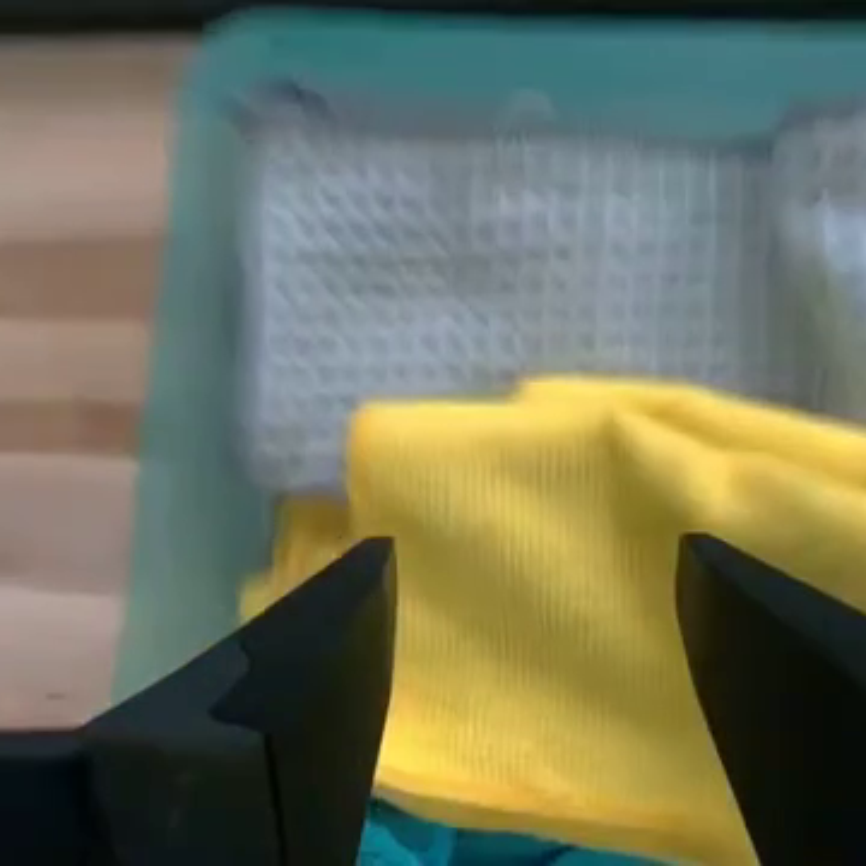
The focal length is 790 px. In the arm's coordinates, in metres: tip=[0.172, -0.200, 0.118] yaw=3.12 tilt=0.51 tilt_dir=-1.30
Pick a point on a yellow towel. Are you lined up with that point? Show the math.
Yellow towel: at (573, 602)
Spot straight below the gripper: (563, 560)
Gap right in the picture ≈ 0.001 m
Gap up in the picture ≈ -0.009 m
Picture right, in the arm's axes = (cos(yaw), sin(yaw)) = (cos(3.12), sin(3.12)) = (-1.000, 0.022)
Picture up, in the arm's axes = (-sin(yaw), cos(yaw)) = (-0.022, -1.000)
Move = gap right × picture right + gap up × picture up = 0.001 × (-1.000, 0.022) + (-0.009) × (-0.022, -1.000) = (-0.001, 0.009) m
New position = tip + move = (0.172, -0.200) + (-0.001, 0.009) = (0.171, -0.191) m
Length of the move = √((-0.001)² + 0.009²) = 0.009 m
Lined up (within 0.02 m)? 0.009 < 0.02, so yes
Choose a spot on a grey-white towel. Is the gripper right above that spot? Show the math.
Grey-white towel: at (506, 253)
Spot straight below the gripper: (563, 560)
Gap right in the picture ≈ -0.016 m
Gap up in the picture ≈ 0.077 m
Picture right, in the arm's axes = (cos(yaw), sin(yaw)) = (cos(3.12), sin(3.12)) = (-1.000, 0.022)
Picture up, in the arm's axes = (-sin(yaw), cos(yaw)) = (-0.022, -1.000)
Move = gap right × picture right + gap up × picture up = -0.016 × (-1.000, 0.022) + 0.077 × (-0.022, -1.000) = (0.014, -0.077) m
New position = tip + move = (0.172, -0.200) + (0.014, -0.077) = (0.186, -0.277) m
Length of the move = √(0.014² + (-0.077)²) = 0.078 m
Lined up (within 0.02 m)? 0.078 ≥ 0.02, so no
